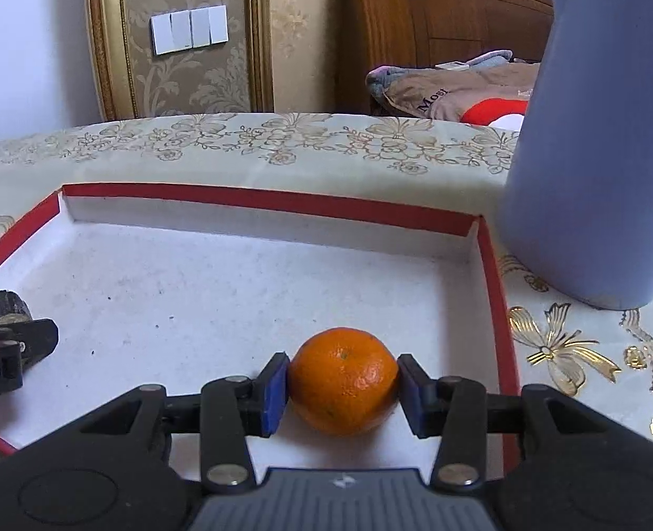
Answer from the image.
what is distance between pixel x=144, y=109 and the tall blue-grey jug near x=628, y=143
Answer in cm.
Approx. 88.6 cm

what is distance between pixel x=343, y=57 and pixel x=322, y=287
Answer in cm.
Approx. 98.9 cm

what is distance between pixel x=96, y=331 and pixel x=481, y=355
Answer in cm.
Approx. 21.0 cm

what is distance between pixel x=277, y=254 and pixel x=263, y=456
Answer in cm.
Approx. 13.1 cm

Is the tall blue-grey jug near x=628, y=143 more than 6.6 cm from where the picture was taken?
Yes

